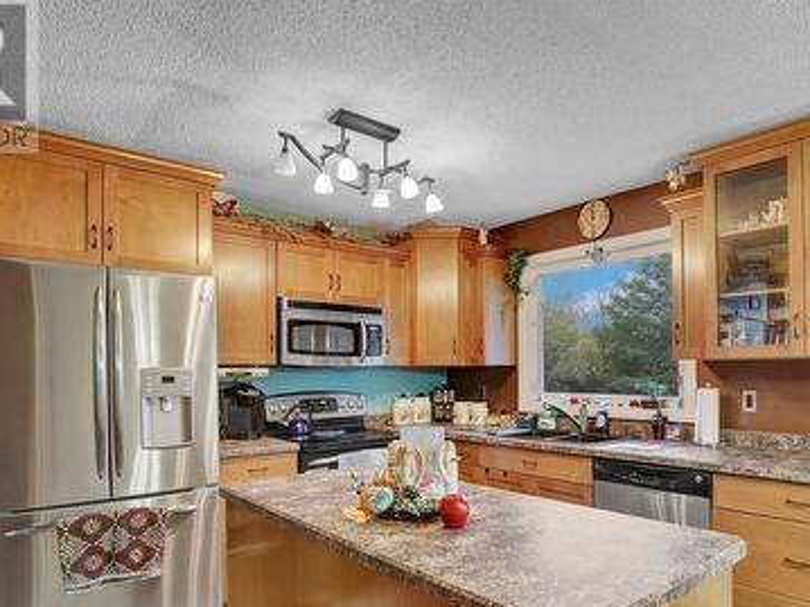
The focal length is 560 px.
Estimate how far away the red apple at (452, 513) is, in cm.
146.5
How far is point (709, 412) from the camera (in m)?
3.016
